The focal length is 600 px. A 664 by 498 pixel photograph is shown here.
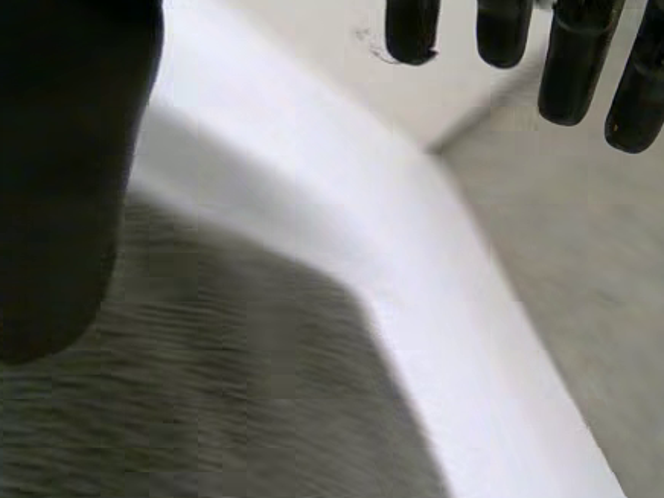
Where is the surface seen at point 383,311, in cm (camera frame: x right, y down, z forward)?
(4.0, 4.8, 46.1)

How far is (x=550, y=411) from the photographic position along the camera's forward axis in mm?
589

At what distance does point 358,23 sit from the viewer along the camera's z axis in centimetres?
72.2

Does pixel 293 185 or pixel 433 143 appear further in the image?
pixel 433 143

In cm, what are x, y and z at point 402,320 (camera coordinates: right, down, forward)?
(5.7, 5.7, 47.7)

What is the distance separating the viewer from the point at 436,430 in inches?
16.08

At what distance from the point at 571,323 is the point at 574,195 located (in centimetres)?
16.7

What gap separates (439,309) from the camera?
0.547m

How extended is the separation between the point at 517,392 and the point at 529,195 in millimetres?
324

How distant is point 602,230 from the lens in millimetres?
701

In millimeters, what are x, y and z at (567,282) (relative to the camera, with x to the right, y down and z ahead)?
(288, 41, 712)

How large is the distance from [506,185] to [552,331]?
0.730 ft

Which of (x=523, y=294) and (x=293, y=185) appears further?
(x=523, y=294)

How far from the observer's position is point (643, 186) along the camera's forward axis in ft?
2.242

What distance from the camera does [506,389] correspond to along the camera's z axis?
1.785 ft

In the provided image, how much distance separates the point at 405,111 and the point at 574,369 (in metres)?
0.416

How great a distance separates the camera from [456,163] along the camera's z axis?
35.15 inches

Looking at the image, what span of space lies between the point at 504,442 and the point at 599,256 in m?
0.321

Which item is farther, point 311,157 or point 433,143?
point 433,143

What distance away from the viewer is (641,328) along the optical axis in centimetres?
63.4

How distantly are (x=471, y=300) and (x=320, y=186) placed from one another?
0.706ft
